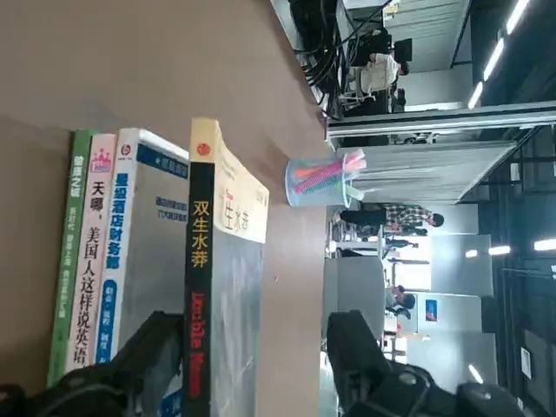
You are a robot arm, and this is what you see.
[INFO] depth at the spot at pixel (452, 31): 5.32m.
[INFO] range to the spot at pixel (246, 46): 0.41m.
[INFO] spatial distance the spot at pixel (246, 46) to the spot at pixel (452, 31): 6.25m.
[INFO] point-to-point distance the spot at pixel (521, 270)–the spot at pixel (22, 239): 6.33m.
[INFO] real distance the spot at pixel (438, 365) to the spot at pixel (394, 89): 4.86m.
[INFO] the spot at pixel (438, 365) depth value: 5.93m.
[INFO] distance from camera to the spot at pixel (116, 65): 0.22m.
